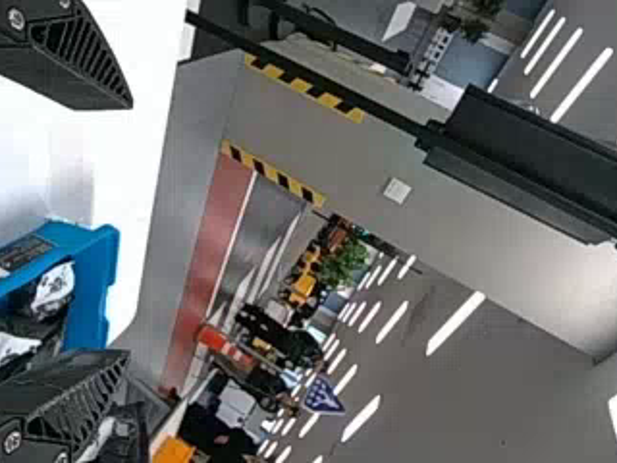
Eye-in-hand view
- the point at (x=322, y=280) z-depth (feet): 30.8
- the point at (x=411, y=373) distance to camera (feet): 17.6
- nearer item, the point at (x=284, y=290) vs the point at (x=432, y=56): point at (x=284, y=290)
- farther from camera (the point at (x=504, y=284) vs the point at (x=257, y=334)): point at (x=257, y=334)
